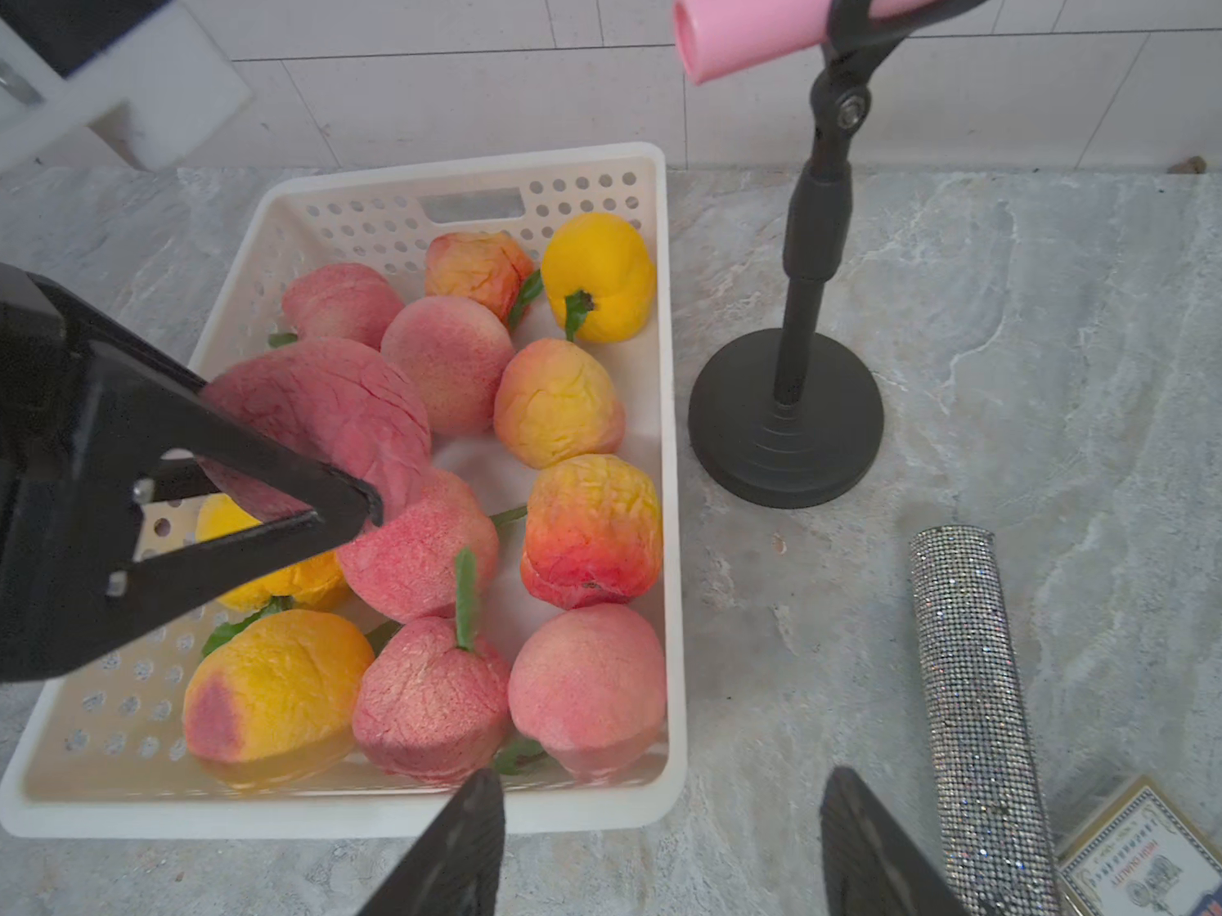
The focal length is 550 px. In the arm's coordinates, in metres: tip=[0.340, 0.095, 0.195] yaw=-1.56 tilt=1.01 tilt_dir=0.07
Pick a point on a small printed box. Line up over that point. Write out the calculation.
Small printed box: at (1156, 875)
Where the gripper would land: (704, 816)
Offset right in the image ≈ 0.175 m
Offset up in the image ≈ -0.018 m
Image right, in the arm's axes = (cos(yaw), sin(yaw)) = (cos(-1.56), sin(-1.56)) = (0.011, -1.000)
Image up, in the arm's axes = (-sin(yaw), cos(yaw)) = (1.000, 0.011)
Move = offset right × image right + offset up × image up = 0.175 × (0.011, -1.000) + (-0.018) × (1.000, 0.011) = (-0.016, -0.175) m
Goal = tip + move = (0.340, 0.095) + (-0.016, -0.175) = (0.324, -0.080) m
Length of the move = √((-0.016)² + (-0.175)²) = 0.176 m
Lined up to begin with (within 0.02 m)? 0.176 ≥ 0.02, so no
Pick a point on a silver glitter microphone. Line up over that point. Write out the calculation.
Silver glitter microphone: at (972, 720)
Where the gripper would land: (704, 816)
Offset right in the image ≈ 0.113 m
Offset up in the image ≈ 0.032 m
Image right, in the arm's axes = (cos(yaw), sin(yaw)) = (cos(-1.56), sin(-1.56)) = (0.011, -1.000)
Image up, in the arm's axes = (-sin(yaw), cos(yaw)) = (1.000, 0.011)
Move = offset right × image right + offset up × image up = 0.113 × (0.011, -1.000) + 0.032 × (1.000, 0.011) = (0.033, -0.113) m
Goal = tip + move = (0.340, 0.095) + (0.033, -0.113) = (0.373, -0.018) m
Length of the move = √(0.033² + (-0.113)²) = 0.118 m
Lined up to begin with (within 0.02 m)? 0.118 ≥ 0.02, so no
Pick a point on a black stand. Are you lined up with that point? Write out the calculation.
Black stand: at (787, 420)
Where the gripper would land: (704, 816)
Offset right in the image ≈ 0.055 m
Offset up in the image ≈ 0.183 m
Image right, in the arm's axes = (cos(yaw), sin(yaw)) = (cos(-1.56), sin(-1.56)) = (0.011, -1.000)
Image up, in the arm's axes = (-sin(yaw), cos(yaw)) = (1.000, 0.011)
Move = offset right × image right + offset up × image up = 0.055 × (0.011, -1.000) + 0.183 × (1.000, 0.011) = (0.184, -0.053) m
Goal = tip + move = (0.340, 0.095) + (0.184, -0.053) = (0.524, 0.042) m
Length of the move = √(0.184² + (-0.053)²) = 0.191 m
Lined up (within 0.02 m)? 0.191 ≥ 0.02, so no
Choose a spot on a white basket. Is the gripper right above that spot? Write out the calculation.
White basket: at (323, 811)
Where the gripper would land: (704, 816)
Offset right in the image ≈ -0.128 m
Offset up in the image ≈ -0.001 m
Image right, in the arm's axes = (cos(yaw), sin(yaw)) = (cos(-1.56), sin(-1.56)) = (0.011, -1.000)
Image up, in the arm's axes = (-sin(yaw), cos(yaw)) = (1.000, 0.011)
Move = offset right × image right + offset up × image up = -0.128 × (0.011, -1.000) + (-0.001) × (1.000, 0.011) = (-0.002, 0.128) m
Goal = tip + move = (0.340, 0.095) + (-0.002, 0.128) = (0.338, 0.223) m
Length of the move = √((-0.002)² + 0.128²) = 0.128 m
Lined up (within 0.02 m)? 0.128 ≥ 0.02, so no
